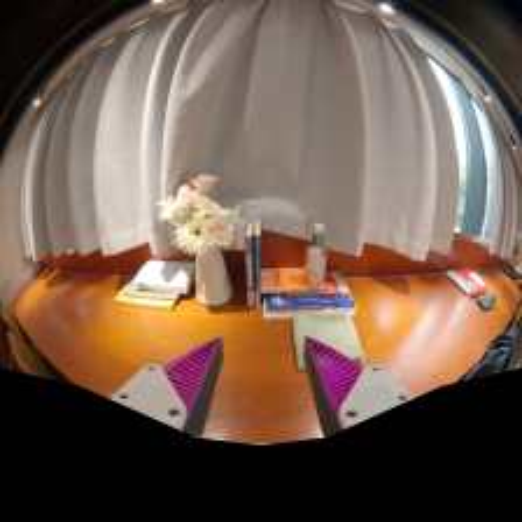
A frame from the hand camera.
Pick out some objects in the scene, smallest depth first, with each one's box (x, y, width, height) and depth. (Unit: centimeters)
white flower bouquet: [158, 175, 77, 79]; 50.2 cm
light green notebook: [294, 310, 70, 61]; 51.7 cm
clear plastic bottle: [305, 224, 24, 63]; 58.7 cm
blue book: [263, 294, 94, 25]; 60.5 cm
white vase: [196, 247, 37, 58]; 62.4 cm
yellow book: [114, 289, 63, 21]; 64.4 cm
white book: [121, 280, 58, 21]; 66.6 cm
white book: [133, 259, 63, 35]; 67.7 cm
orange book: [259, 268, 91, 28]; 68.2 cm

